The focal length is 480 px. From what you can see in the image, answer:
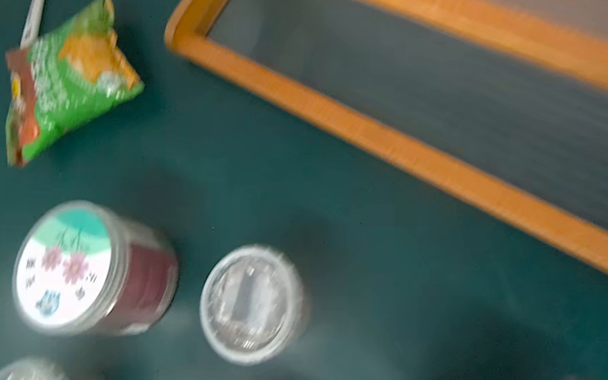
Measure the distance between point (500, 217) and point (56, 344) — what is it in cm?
38.5

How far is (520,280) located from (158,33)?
0.41 meters

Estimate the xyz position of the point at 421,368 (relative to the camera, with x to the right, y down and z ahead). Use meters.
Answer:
(0.085, 0.117, 0.356)

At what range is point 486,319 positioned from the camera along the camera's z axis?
0.35 meters

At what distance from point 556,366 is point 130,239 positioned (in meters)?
0.31

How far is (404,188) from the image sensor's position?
393 mm

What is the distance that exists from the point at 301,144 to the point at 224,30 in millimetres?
148

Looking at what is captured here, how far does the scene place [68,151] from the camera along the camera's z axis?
1.620 ft

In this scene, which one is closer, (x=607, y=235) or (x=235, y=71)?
(x=607, y=235)

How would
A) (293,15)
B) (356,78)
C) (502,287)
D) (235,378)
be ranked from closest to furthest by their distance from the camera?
(502,287), (235,378), (356,78), (293,15)

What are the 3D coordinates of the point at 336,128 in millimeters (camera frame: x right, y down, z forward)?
(29, -50, 400)

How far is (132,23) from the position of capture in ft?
1.71

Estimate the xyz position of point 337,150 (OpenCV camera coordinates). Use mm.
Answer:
(31, -34, 417)

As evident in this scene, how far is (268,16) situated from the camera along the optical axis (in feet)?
1.54

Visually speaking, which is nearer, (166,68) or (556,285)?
(556,285)

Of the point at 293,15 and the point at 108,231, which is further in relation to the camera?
the point at 293,15

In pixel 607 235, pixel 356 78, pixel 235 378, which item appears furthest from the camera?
pixel 356 78

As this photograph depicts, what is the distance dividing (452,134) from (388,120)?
0.178ft

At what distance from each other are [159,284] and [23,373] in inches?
4.13

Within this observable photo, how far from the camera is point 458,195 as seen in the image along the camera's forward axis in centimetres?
36.2

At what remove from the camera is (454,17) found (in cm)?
24.7

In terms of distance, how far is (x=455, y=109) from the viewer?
1.294 feet

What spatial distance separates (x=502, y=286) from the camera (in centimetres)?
35.5
